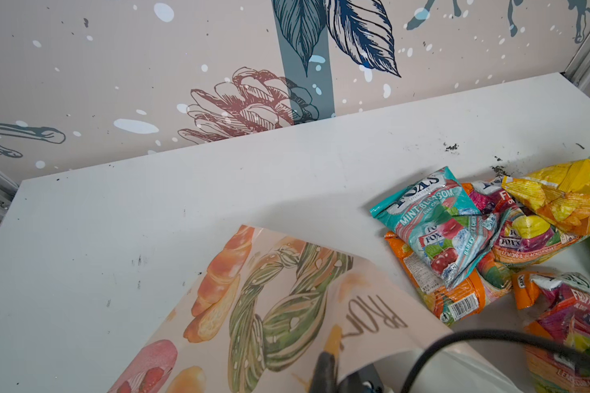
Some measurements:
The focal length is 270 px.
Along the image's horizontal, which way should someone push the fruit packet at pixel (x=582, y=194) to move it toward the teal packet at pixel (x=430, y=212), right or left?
left
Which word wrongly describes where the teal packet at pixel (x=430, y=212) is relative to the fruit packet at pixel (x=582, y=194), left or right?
right
